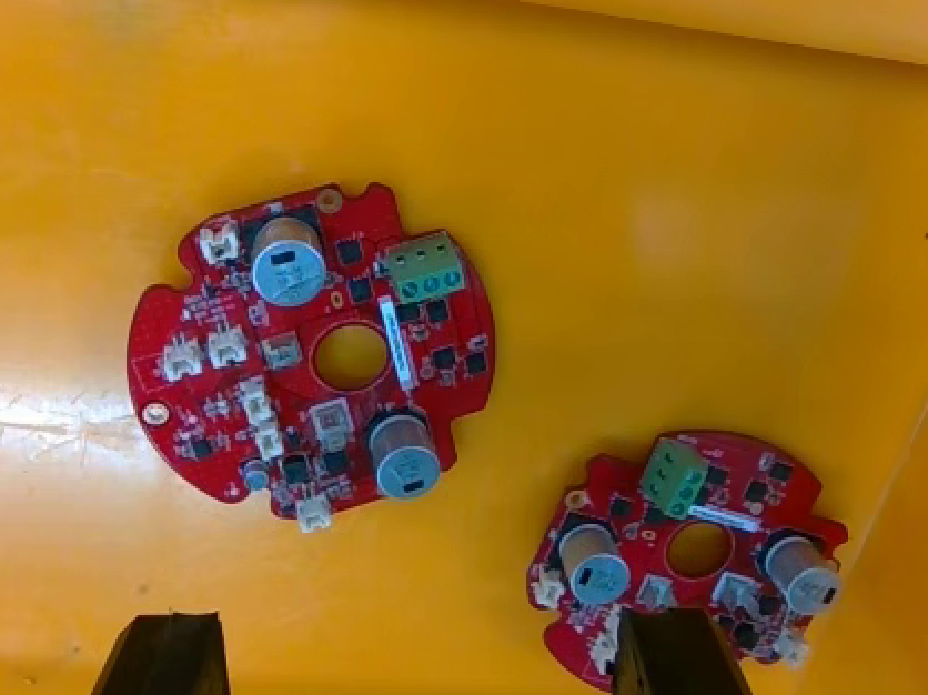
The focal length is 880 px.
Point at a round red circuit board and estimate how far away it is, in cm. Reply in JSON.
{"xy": [227, 389], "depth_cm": 21.5}
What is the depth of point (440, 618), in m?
0.268
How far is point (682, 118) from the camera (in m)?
0.206
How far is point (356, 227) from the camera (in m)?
0.208
